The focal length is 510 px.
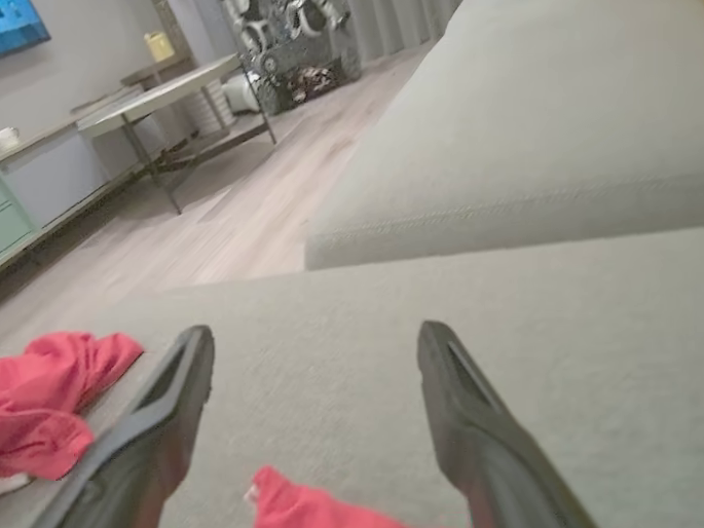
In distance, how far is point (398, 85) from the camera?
8.769ft

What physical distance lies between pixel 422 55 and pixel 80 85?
197.1 centimetres

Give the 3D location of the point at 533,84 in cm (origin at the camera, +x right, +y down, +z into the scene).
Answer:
(23.7, -23.4, 70.4)

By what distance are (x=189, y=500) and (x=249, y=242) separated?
1.342 meters

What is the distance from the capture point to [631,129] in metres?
0.532

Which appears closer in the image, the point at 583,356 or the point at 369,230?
the point at 583,356

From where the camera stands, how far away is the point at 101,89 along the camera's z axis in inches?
112.81

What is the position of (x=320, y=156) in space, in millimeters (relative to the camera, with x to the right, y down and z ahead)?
(-133, -437, 2110)

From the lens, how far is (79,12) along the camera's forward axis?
279.5 cm

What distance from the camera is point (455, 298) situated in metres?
0.352

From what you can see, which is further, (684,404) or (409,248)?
(409,248)

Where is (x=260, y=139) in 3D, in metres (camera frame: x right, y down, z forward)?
(-0.500, -0.676, 2.782)

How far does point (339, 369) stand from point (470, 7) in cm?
165.3

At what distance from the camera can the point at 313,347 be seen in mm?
353

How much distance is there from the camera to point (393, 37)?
11.610ft

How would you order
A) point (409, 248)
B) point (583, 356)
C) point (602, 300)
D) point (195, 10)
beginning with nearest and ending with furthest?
1. point (583, 356)
2. point (602, 300)
3. point (409, 248)
4. point (195, 10)

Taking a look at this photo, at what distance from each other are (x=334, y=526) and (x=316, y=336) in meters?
0.183

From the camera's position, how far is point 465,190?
570mm

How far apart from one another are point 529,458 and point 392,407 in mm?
213

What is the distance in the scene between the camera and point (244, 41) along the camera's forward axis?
3.421m

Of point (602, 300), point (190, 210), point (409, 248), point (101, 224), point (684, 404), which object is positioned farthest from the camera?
point (101, 224)

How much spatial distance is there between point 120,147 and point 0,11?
79.5cm

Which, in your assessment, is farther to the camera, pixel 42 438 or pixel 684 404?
pixel 42 438
